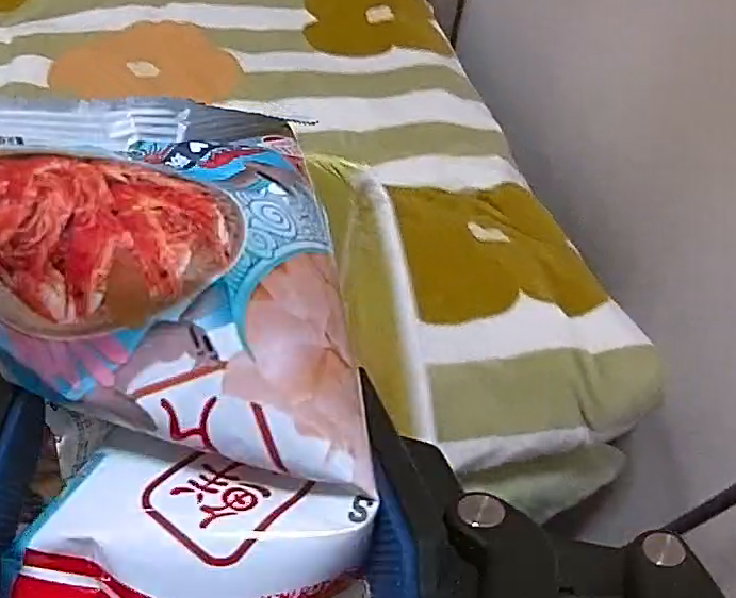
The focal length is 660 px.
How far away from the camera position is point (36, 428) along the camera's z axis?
8.8 cm

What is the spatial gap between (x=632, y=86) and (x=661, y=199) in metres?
0.16

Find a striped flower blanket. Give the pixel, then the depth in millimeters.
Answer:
(179, 44), 931 millimeters

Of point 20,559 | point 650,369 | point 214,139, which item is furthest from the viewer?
point 650,369

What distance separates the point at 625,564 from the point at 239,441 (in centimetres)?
5.7

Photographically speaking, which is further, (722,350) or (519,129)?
(519,129)

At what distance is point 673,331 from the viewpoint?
0.77 m

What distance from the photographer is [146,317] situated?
0.262 ft

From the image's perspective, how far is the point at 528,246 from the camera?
686 millimetres

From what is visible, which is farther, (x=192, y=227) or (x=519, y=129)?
(x=519, y=129)

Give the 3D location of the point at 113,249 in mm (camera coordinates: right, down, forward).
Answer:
(-32, -6, 78)

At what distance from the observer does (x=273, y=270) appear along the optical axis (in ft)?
0.30

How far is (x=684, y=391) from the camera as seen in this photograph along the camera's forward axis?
744mm

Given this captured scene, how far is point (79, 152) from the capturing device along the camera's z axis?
0.281ft

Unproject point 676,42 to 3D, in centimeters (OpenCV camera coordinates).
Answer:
(41.1, -29.6, 71.4)

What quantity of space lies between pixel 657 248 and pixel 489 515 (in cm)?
81.1

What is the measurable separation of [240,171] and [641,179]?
835 mm

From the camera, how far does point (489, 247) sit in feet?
2.21
